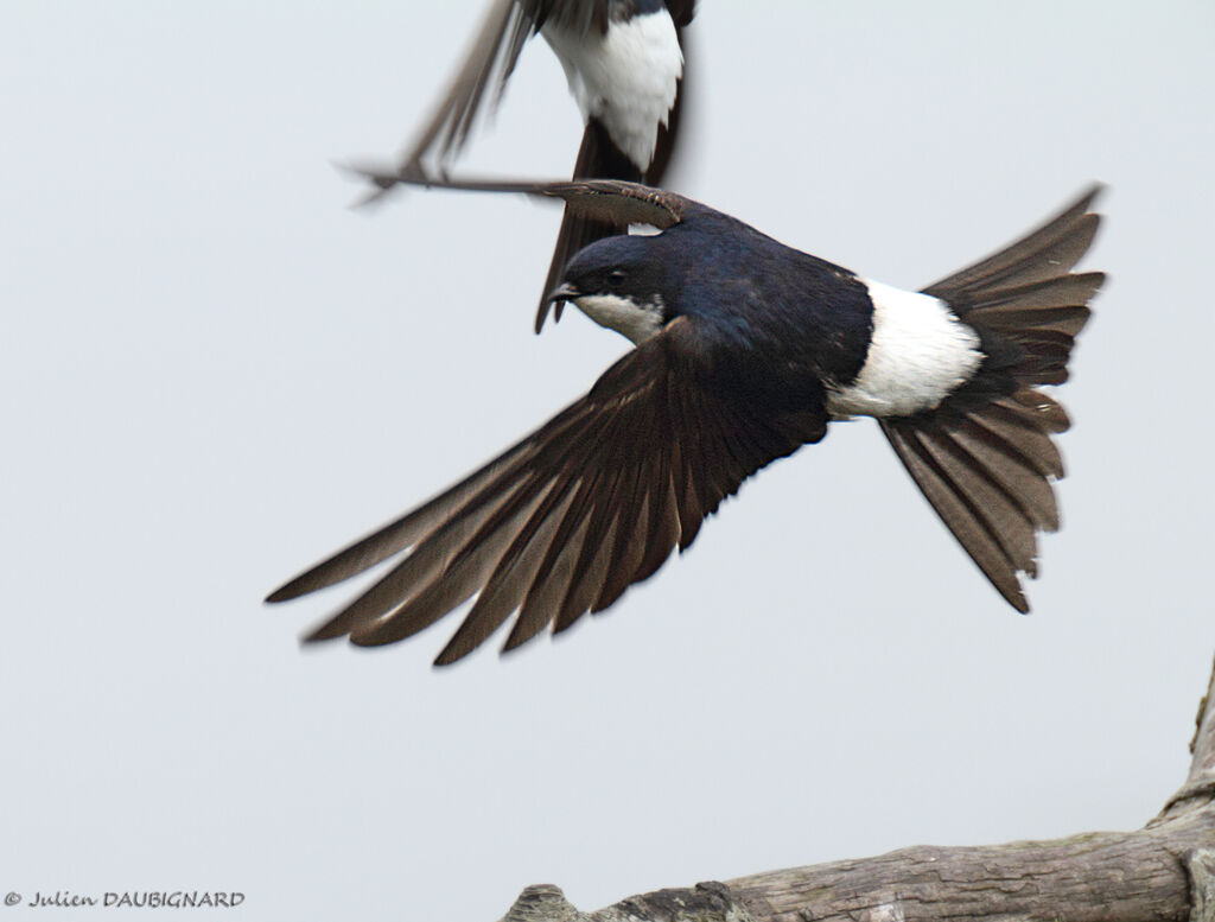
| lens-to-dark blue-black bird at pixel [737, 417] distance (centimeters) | 42 |
